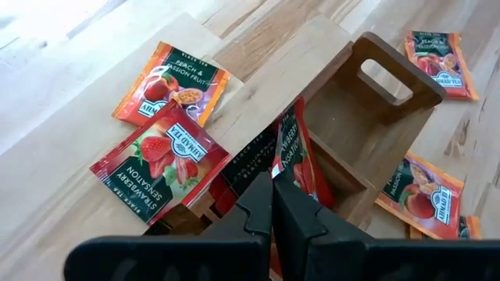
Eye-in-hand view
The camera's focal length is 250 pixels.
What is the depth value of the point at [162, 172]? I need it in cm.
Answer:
18.0
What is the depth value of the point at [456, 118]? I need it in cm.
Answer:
24.0
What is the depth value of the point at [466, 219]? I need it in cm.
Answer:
20.6
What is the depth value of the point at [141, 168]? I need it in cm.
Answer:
17.8
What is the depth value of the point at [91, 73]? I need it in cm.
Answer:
20.3
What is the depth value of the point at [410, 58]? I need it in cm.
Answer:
25.1
